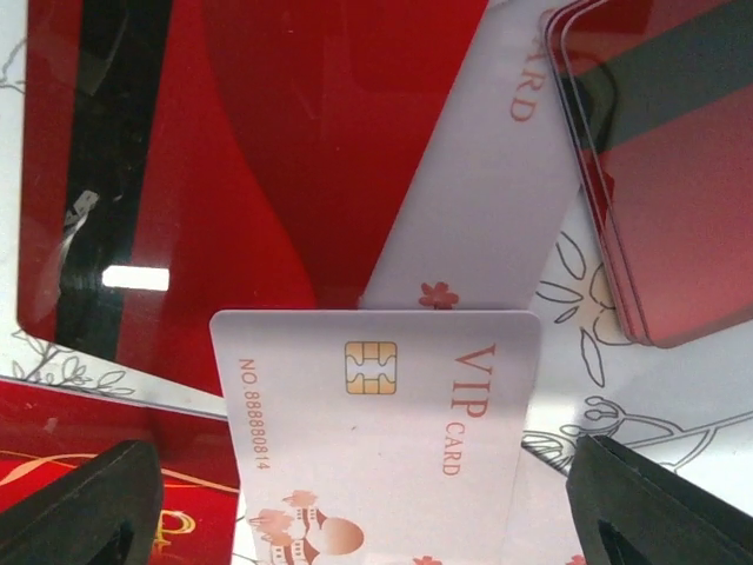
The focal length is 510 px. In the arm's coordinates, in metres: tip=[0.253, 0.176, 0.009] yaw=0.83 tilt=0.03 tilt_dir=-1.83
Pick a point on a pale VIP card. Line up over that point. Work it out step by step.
Pale VIP card: pixel (377, 397)
Spot straight below the gripper: (370, 453)
Offset right in the picture: about 0.001 m
Offset up in the picture: about 0.015 m
Picture right, in the arm's axes = (cos(yaw), sin(yaw)) = (cos(0.83), sin(0.83)) = (0.675, 0.738)
Picture up, in the arm's axes = (-sin(yaw), cos(yaw)) = (-0.738, 0.675)
Move = offset right * picture right + offset up * picture up = 0.001 * (0.675, 0.738) + 0.015 * (-0.738, 0.675) = (-0.010, 0.011) m
Target = tip + move = (0.253, 0.176) + (-0.010, 0.011) = (0.243, 0.187) m
Length of the move = sqrt((-0.010)^2 + 0.011^2) = 0.015 m
Already lined up (within 0.02 m)? 0.015 < 0.02, so yes
